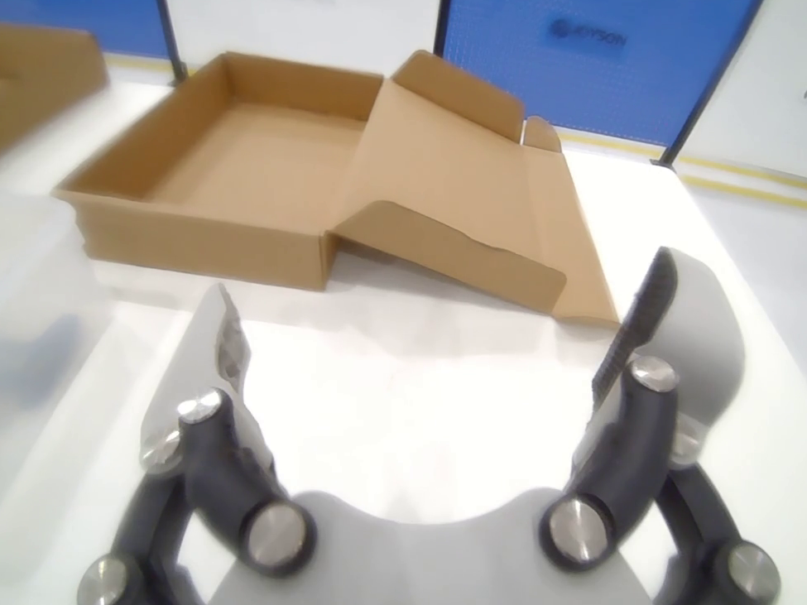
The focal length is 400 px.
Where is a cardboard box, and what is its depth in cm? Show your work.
Pixel: (260, 163)
Edges: (119, 140), (576, 196)
Span in the image = √((576 − 119)² + (196 − 140)²) = 460 px
Physical span ≈ 49.1 cm
Depth = focal length × physical span / span in the image = 400 × 49.1 / 460 = 42.7 cm
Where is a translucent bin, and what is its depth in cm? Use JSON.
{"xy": [13, 303], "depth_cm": 19.9}
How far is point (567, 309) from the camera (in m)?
0.359
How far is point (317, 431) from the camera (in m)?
0.263
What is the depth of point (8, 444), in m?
0.210
